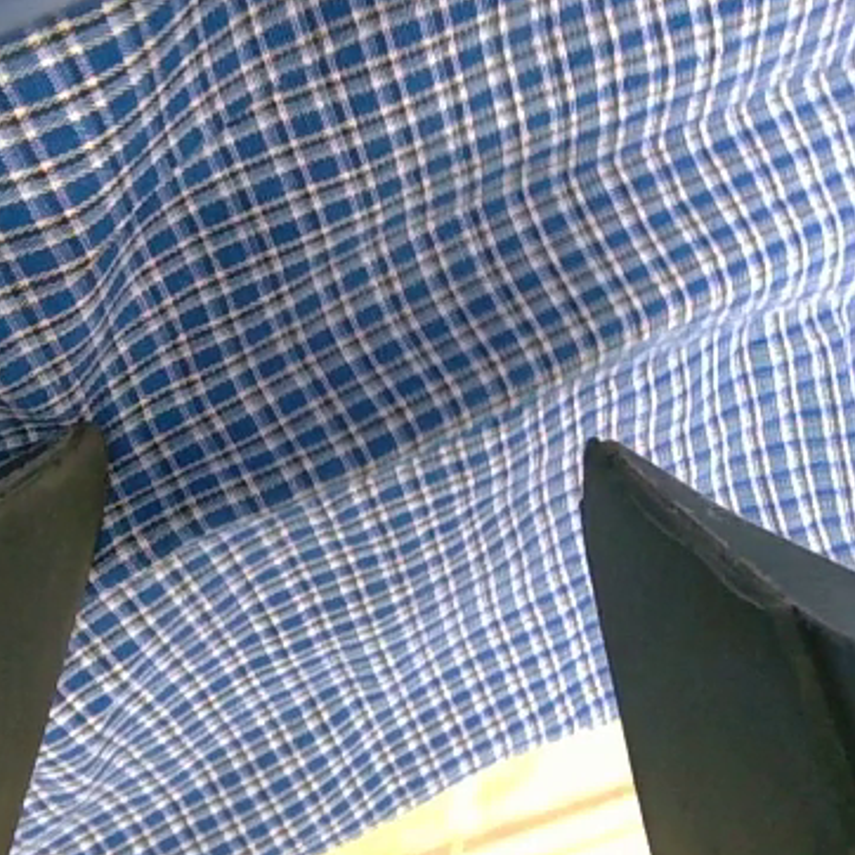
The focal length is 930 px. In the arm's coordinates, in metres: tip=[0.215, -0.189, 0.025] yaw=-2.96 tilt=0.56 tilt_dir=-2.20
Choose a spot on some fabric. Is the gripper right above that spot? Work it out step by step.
Fabric: pixel (695, 135)
Spot straight below the gripper: (311, 415)
Gap right in the picture ~ 0.071 m
Gap up in the picture ~ 0.042 m
Picture right, in the arm's axes = (cos(yaw), sin(yaw)) = (cos(-2.96), sin(-2.96)) = (-0.984, -0.181)
Picture up, in the arm's axes = (-sin(yaw), cos(yaw)) = (0.181, -0.984)
Move = gap right * picture right + gap up * picture up = 0.071 * (-0.984, -0.181) + 0.042 * (0.181, -0.984) = (-0.062, -0.054) m
New position = tip + move = (0.215, -0.189) + (-0.062, -0.054) = (0.153, -0.243) m
Distance to move = sqrt((-0.062)**2 + (-0.054)**2) = 0.082 m
Lined up (within 0.02 m)? 0.082 >= 0.02, so no
